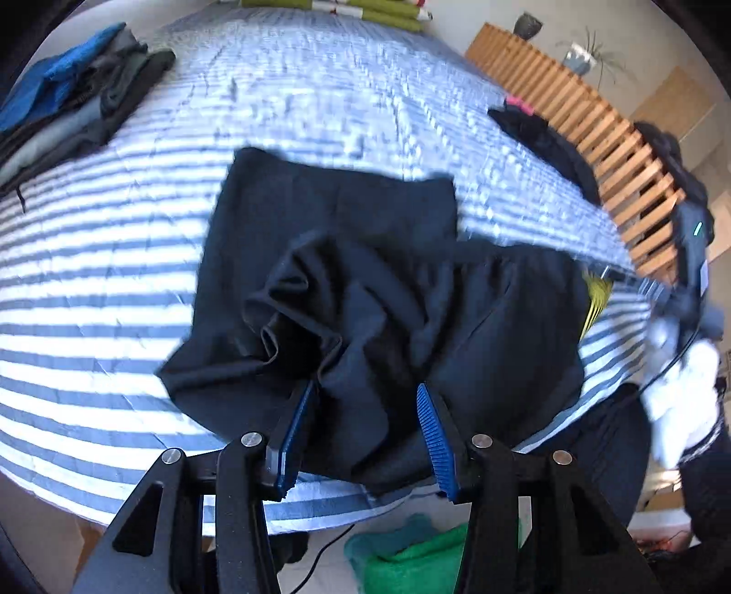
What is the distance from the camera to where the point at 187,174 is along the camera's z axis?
181 mm

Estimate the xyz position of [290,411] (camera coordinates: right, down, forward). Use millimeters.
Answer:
(-25, 32, 85)

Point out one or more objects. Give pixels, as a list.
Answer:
- blue-and-white striped bed [92,297]

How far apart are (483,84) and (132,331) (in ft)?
3.277

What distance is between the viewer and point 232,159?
200mm

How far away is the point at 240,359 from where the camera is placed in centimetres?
13.7

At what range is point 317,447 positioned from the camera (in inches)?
4.71

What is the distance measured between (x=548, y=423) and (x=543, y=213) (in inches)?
12.30

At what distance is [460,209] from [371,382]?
217mm

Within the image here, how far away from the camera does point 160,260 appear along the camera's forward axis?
151 mm

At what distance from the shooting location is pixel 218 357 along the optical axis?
135mm

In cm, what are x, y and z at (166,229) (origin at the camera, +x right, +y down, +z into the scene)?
(-14.5, -5.9, 15.9)

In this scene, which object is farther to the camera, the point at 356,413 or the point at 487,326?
the point at 487,326

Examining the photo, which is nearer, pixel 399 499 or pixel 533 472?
pixel 533 472

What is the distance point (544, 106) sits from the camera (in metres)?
0.683

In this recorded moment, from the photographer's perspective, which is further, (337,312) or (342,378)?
(337,312)

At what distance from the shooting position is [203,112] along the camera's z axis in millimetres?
213

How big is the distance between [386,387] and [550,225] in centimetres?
37.1
